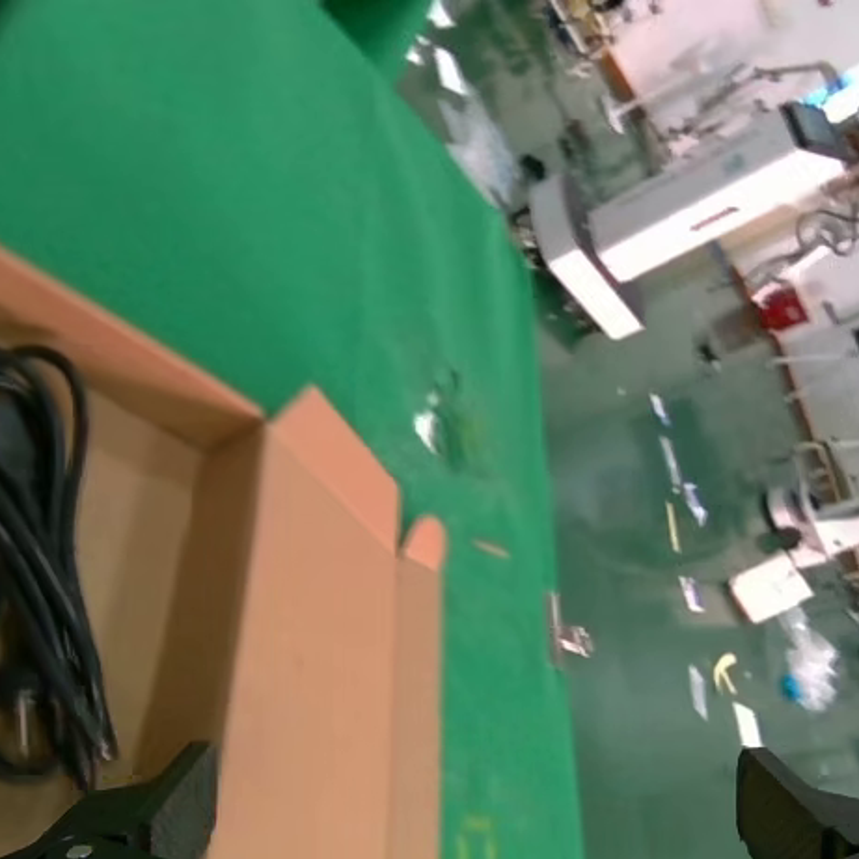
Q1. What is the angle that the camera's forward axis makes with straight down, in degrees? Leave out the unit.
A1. 59

